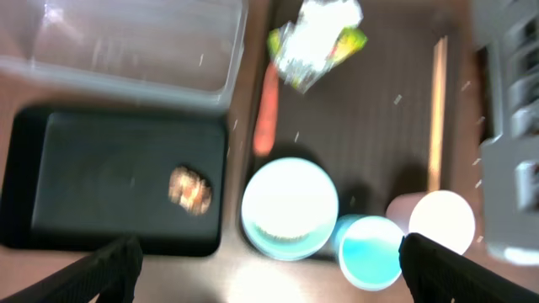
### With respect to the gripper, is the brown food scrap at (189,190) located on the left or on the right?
left

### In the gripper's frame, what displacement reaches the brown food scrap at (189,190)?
left: 4.3 inches, down: 5.3 inches, forward: 9.2 inches

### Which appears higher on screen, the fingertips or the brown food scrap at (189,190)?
the brown food scrap at (189,190)

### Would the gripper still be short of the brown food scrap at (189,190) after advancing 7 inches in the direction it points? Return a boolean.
true

